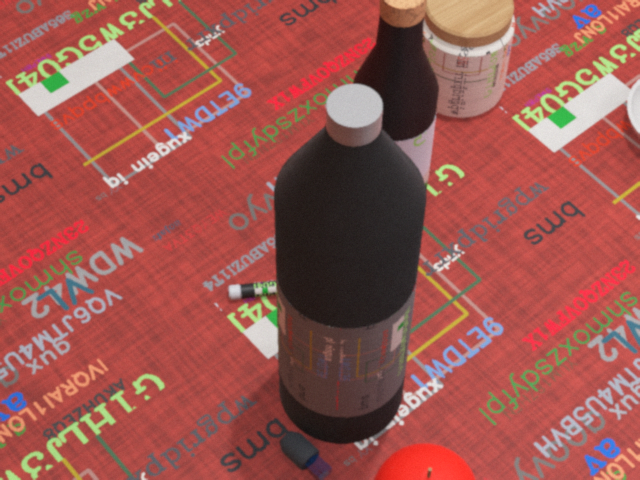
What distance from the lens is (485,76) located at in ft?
3.624

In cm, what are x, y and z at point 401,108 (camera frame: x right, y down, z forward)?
(5.5, -8.9, 96.3)

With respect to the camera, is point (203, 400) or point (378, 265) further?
point (203, 400)

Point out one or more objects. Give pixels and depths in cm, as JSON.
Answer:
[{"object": "plug", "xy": [304, 455], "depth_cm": 96.0}, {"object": "bottle", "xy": [346, 271], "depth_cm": 80.2}]

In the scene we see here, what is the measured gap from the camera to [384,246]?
791 mm

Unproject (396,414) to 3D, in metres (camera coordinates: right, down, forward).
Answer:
(0.054, 0.123, 0.995)

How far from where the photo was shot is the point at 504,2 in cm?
108.6

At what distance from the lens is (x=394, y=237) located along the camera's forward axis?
31.18 inches

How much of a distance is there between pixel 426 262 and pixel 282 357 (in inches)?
7.06

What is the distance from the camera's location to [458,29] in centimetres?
107.0

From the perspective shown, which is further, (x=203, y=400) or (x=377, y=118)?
(x=203, y=400)

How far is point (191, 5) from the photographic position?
47.86 inches

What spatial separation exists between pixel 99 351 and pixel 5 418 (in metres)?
0.082

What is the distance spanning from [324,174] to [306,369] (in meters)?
0.182

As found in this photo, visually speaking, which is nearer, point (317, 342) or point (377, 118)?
point (377, 118)

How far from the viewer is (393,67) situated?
0.944 m

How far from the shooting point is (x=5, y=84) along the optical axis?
1.163m

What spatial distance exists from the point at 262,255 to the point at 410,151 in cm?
14.8
